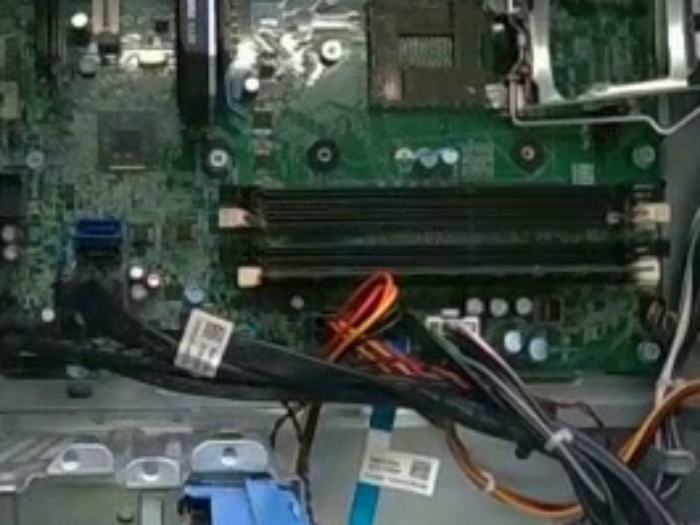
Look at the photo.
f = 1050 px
### Camera-to-pixel [416, 162] range? Answer in centimetres. Answer in JSON.
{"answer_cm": 39}

### how far pixel [376, 436] from pixel [495, 273]
Answer in centimetres. Answer in JSON.
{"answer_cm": 8}

### the depth at pixel [146, 209]? Answer in centimetres. Answer in JSON.
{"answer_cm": 38}

### how far away is pixel [220, 122] from the camera in this shot
Answer in centimetres. Answer in JSON.
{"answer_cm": 38}

